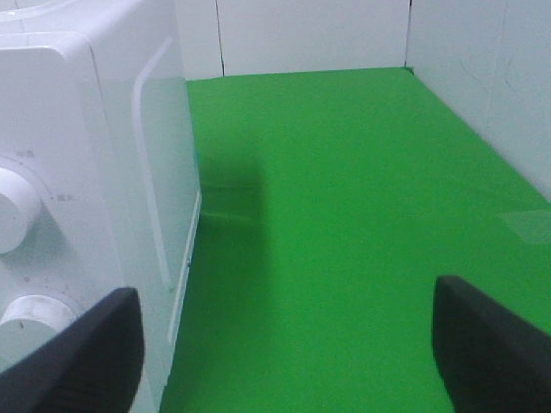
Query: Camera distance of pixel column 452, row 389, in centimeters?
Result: It's about 10.9 cm away.
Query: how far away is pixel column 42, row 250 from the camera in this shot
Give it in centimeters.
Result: I'd estimate 24.5 cm.
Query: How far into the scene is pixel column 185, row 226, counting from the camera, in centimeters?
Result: Around 43.0 cm.
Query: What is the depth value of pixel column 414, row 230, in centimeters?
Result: The camera is 50.0 cm from pixel column 414, row 230.
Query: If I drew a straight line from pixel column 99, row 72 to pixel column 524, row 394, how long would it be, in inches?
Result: ~8.4 in
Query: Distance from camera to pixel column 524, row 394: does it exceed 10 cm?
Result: no
